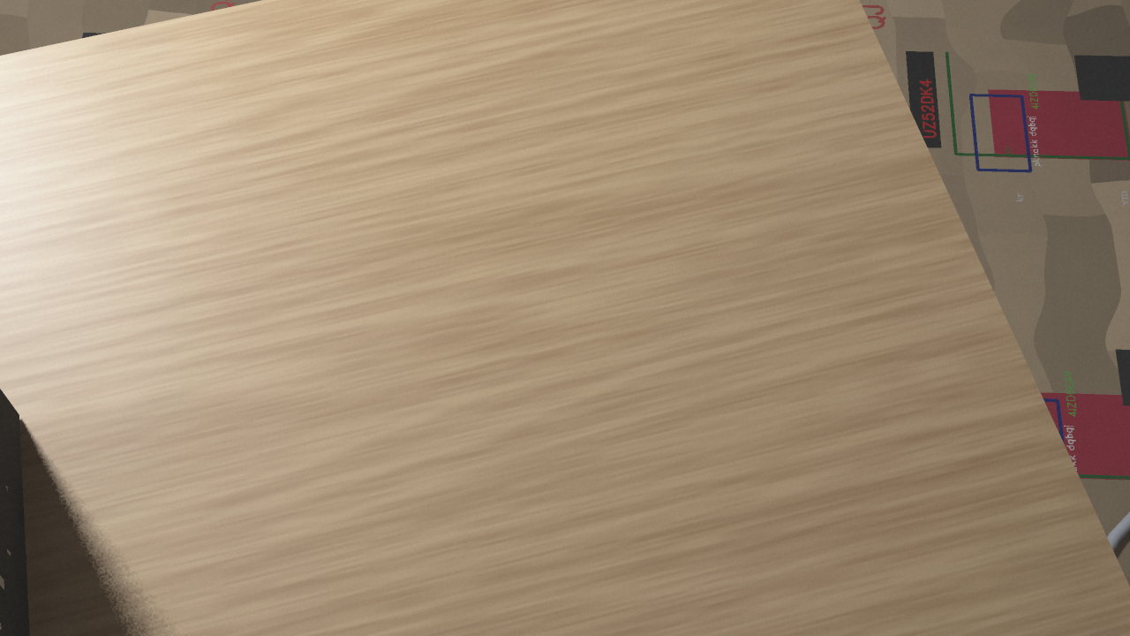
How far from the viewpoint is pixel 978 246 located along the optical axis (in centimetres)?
96.4

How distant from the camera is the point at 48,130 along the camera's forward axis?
0.431 meters

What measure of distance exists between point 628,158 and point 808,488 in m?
0.104

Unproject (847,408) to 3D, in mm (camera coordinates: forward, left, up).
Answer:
(384, -68, -22)

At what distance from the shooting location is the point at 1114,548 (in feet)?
2.821

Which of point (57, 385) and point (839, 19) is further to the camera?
point (839, 19)

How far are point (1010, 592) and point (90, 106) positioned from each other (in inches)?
10.67

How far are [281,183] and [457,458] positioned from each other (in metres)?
0.094

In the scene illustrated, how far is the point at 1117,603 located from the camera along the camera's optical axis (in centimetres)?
35.8

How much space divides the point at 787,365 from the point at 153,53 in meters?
0.198

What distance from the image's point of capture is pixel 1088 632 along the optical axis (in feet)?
1.163

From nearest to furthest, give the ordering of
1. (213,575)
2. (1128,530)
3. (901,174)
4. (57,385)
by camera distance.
(213,575) < (57,385) < (901,174) < (1128,530)

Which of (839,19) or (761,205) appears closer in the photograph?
(761,205)

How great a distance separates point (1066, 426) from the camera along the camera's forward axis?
903mm

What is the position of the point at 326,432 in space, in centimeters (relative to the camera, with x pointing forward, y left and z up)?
(38.4, 5.8, -2.8)

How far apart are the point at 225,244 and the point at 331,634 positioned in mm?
111

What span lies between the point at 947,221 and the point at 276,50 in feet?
0.620

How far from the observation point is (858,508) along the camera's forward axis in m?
0.371

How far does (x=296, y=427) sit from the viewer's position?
0.385 metres

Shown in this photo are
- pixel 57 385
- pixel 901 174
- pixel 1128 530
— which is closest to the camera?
pixel 57 385

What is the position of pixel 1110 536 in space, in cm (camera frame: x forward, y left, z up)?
(86.2, -29.6, -11.9)

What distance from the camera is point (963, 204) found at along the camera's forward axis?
0.979 meters
